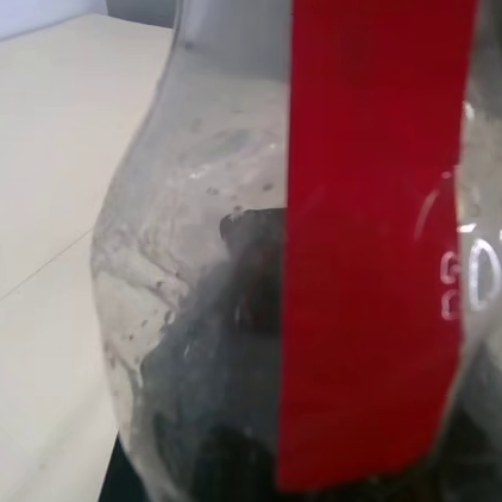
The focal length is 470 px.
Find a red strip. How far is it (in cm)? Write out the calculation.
Location: (386, 7)
Endpoints: (289, 209), (455, 218)
Span in pixels = √((455 - 289)² + (218 - 209)²) = 166 px
Actual span ≈ 3.0 cm
Depth = focal length × actual span / span in pixels = 470 × 3.0 / 166 = 8.5 cm
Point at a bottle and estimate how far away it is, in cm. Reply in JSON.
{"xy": [204, 269], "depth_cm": 17.3}
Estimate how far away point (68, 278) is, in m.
0.269
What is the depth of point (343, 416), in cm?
7.3
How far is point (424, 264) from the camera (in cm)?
8.3
